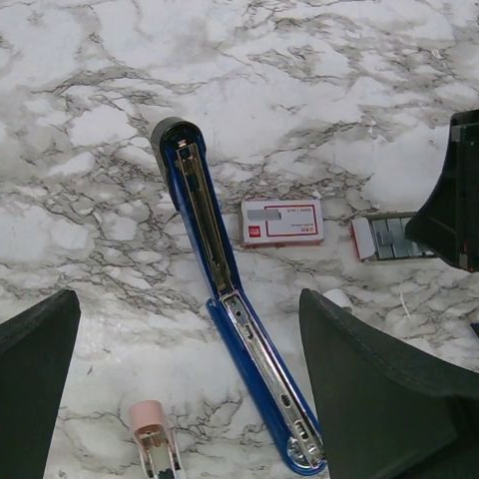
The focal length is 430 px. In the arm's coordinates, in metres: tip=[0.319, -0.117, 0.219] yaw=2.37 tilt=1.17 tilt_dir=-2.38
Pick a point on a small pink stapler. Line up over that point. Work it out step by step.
Small pink stapler: at (150, 428)
Spot straight below the gripper: (178, 342)
Offset right in the picture ~ -0.017 m
Offset up in the picture ~ -0.057 m
Picture right, in the arm's axes = (cos(yaw), sin(yaw)) = (cos(2.37), sin(2.37)) = (-0.717, 0.697)
Picture up, in the arm's axes = (-sin(yaw), cos(yaw)) = (-0.697, -0.717)
Move = offset right * picture right + offset up * picture up = -0.017 * (-0.717, 0.697) + (-0.057) * (-0.697, -0.717) = (0.052, 0.029) m
Target = tip + move = (0.319, -0.117) + (0.052, 0.029) = (0.371, -0.088) m
Distance to move = sqrt(0.052**2 + 0.029**2) = 0.060 m
Lined up before the move (within 0.02 m)? 0.060 >= 0.02, so no
